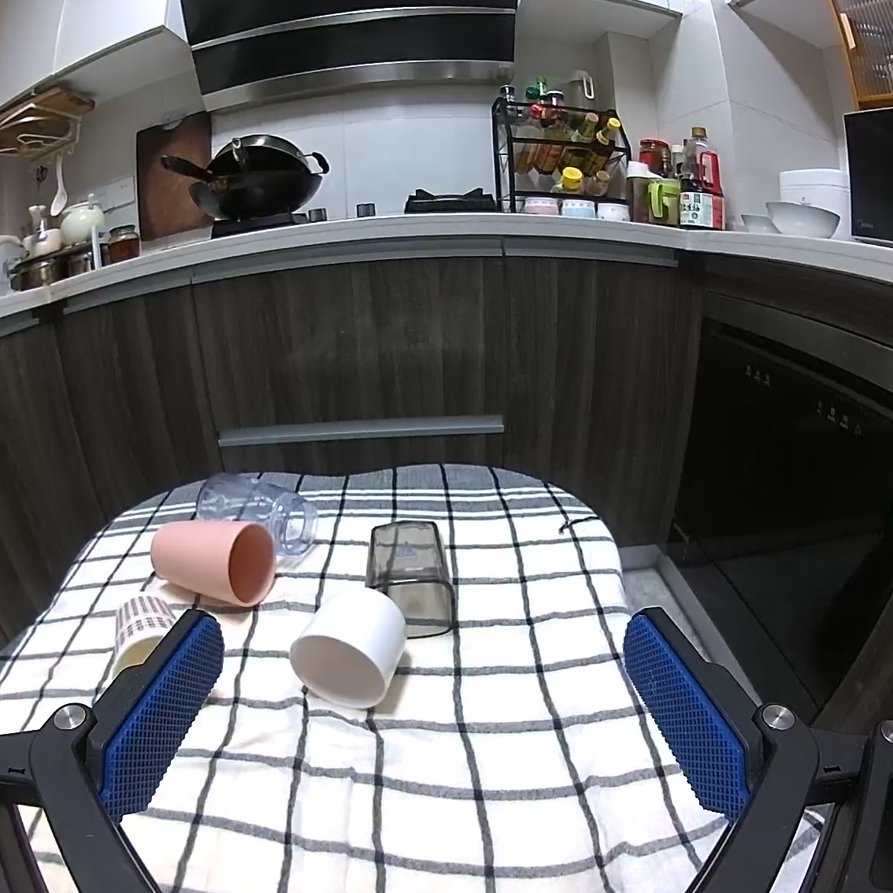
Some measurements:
Suppose the pink cup @ (225, 560) doesn't move. Would the spice rack @ (518, 141) have to travel farther from the camera or closer to the camera to reach it? closer
In the wrist camera image, does the spice rack @ (518, 141) need to be moved right or left to be at the white cup @ (347, 653)? left
In this photo, which way must the black dishwasher travel vertically to reach the spice rack @ (518, 141): up or down? up
Quick one: the white cup @ (347, 653) narrower than 10 centimeters? Reply YES or NO. YES
To bring the pink cup @ (225, 560) to the spice rack @ (518, 141), is the motion to the right or to the left in the image? right
